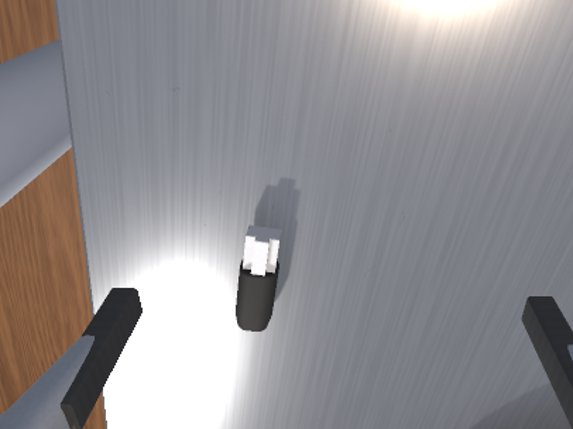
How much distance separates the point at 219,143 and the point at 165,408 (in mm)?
146

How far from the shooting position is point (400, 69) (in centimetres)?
13.3

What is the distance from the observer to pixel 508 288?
176mm

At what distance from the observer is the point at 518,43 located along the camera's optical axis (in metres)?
0.125

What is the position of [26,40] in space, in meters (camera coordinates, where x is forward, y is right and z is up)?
(0.779, -0.418, 0.286)

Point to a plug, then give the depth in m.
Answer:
(257, 278), 0.168 m

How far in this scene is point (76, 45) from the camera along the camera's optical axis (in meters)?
0.140

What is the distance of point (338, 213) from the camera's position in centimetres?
16.4

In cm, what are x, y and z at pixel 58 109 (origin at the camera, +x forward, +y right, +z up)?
(40.8, -19.0, 9.1)

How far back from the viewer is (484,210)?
0.158 m

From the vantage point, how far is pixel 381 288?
0.182 meters

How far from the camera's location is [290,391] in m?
0.222
